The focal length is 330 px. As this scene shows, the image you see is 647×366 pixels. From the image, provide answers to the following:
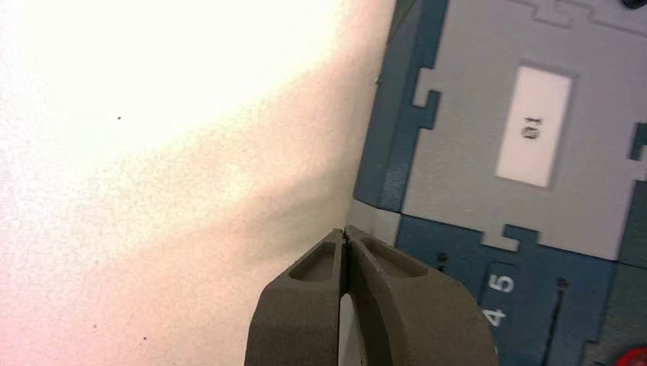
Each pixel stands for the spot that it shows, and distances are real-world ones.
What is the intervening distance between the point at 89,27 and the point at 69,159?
8.4 cm

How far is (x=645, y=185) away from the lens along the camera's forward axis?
0.142 m

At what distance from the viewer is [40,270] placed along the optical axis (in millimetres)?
208

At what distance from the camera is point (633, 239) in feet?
0.465

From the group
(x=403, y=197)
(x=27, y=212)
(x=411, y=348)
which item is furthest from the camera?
(x=27, y=212)

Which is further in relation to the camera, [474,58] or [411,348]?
[474,58]

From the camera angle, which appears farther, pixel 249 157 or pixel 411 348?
pixel 249 157

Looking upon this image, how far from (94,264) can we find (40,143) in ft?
0.273

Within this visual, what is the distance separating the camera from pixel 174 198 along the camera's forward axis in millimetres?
211

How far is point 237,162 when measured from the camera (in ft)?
0.699

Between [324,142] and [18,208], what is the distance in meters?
0.198

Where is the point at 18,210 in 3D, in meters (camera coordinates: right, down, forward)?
(-0.192, 0.017, 0.207)

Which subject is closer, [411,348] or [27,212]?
[411,348]

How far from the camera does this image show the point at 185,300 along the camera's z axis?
0.213m

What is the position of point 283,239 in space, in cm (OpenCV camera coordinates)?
(-2.5, 3.6, 21.6)

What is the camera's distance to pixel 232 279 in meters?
0.215

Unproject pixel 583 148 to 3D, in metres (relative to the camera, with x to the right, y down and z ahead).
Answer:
(0.112, -0.016, 0.141)

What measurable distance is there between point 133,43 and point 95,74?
0.101ft

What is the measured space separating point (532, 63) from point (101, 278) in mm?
267

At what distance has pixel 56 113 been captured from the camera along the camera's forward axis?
0.206 m

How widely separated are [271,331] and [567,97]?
152mm

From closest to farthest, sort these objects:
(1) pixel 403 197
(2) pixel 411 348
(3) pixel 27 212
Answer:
(2) pixel 411 348, (1) pixel 403 197, (3) pixel 27 212

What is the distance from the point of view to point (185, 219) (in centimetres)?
21.2
